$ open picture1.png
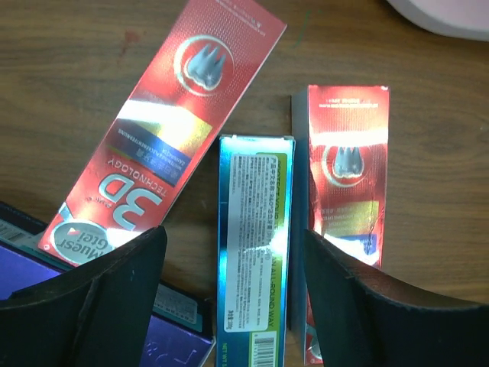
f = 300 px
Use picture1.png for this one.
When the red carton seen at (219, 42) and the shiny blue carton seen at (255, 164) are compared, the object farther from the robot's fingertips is the red carton.
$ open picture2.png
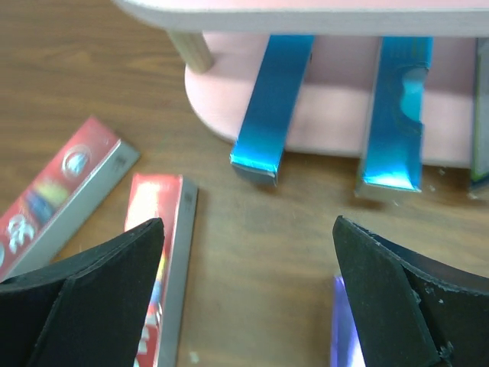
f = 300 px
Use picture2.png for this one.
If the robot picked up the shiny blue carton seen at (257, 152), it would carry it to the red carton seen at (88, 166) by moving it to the left in the frame.
